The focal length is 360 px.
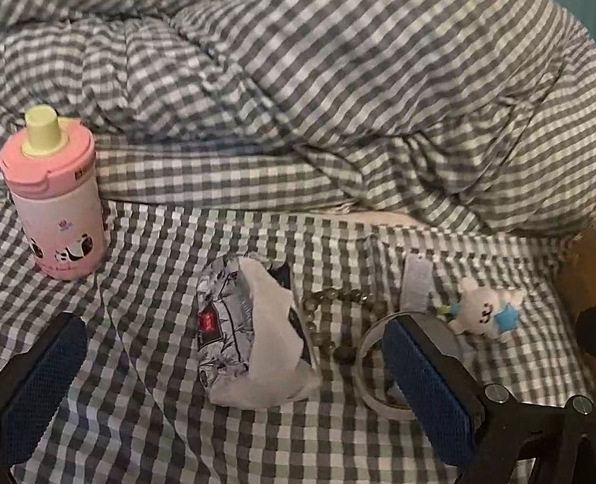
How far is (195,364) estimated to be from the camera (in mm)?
256

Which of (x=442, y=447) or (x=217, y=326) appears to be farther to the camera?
(x=217, y=326)

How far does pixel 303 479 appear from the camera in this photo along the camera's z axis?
0.677 ft

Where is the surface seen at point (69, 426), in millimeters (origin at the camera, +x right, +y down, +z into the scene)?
(-153, 137, 193)

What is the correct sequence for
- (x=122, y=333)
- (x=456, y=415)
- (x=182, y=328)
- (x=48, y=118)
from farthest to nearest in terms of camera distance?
(x=182, y=328) → (x=122, y=333) → (x=48, y=118) → (x=456, y=415)

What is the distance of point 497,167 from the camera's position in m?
0.365

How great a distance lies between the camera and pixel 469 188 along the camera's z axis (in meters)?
0.396

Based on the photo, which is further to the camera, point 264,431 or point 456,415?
point 264,431

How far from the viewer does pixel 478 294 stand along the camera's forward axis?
0.984 ft

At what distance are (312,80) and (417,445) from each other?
31.4 cm

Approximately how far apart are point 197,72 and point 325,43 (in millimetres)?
119

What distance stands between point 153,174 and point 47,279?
0.152m

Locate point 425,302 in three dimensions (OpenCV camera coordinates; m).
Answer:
(0.123, 0.058, 0.326)

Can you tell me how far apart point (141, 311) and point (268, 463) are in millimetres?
164

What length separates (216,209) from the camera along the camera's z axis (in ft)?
1.222

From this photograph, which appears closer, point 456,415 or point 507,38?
point 456,415

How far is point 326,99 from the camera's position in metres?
0.314

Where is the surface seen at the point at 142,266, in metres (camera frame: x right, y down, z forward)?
(-0.146, 0.025, 0.320)

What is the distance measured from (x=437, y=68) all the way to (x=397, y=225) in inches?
7.20

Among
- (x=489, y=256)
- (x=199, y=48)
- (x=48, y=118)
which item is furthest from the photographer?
(x=489, y=256)

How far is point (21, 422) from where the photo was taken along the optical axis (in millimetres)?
57

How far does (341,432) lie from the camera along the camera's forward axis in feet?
0.770

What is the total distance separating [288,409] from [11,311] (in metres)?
0.252
